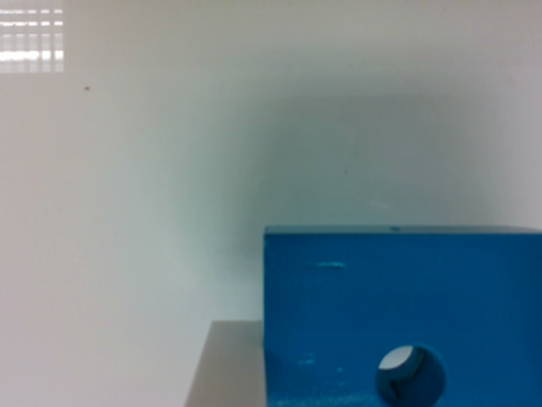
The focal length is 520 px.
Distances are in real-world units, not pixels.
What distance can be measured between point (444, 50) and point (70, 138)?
23.9cm

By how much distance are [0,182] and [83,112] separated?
6.8 cm

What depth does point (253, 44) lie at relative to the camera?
0.32m

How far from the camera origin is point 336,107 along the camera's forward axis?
327mm

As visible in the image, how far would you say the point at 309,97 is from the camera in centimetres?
32.6

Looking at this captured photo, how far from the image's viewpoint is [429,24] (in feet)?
1.06

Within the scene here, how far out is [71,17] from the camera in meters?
0.32

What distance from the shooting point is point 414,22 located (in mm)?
323

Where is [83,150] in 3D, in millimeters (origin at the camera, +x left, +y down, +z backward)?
(118, -33, -327)

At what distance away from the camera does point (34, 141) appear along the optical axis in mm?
327

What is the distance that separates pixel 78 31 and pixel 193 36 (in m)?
0.07

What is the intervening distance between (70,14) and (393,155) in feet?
0.71

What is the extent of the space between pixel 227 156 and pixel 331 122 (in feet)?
0.23

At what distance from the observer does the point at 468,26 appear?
324mm

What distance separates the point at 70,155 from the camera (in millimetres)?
328

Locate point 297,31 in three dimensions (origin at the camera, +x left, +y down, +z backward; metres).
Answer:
(-0.016, -0.106, -0.322)

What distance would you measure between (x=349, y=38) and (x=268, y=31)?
51 millimetres

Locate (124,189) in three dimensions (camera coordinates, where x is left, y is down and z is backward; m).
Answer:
(0.093, -0.008, -0.329)
